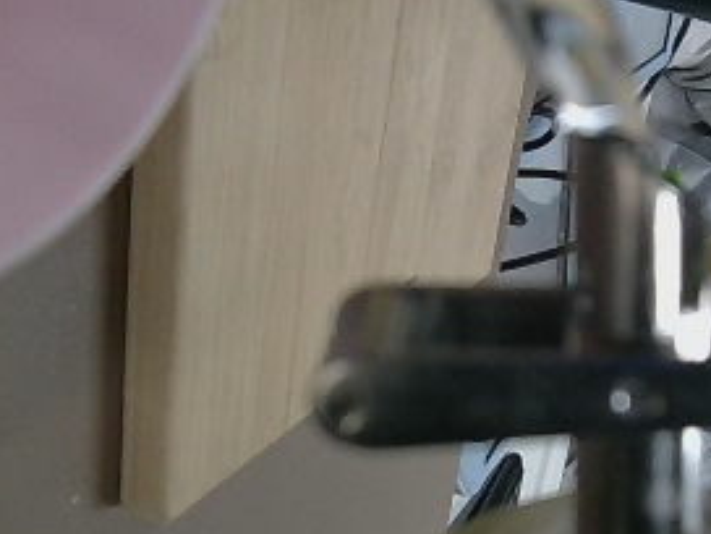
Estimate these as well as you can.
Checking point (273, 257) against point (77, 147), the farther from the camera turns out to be point (273, 257).
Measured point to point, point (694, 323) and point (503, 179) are thirty-nine centimetres apart.
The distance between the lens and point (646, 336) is thirteen centimetres.
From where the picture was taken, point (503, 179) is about fifty-three centimetres away.
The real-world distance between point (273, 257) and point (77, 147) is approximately twenty-six centimetres.
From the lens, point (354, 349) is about fourteen centimetres away.
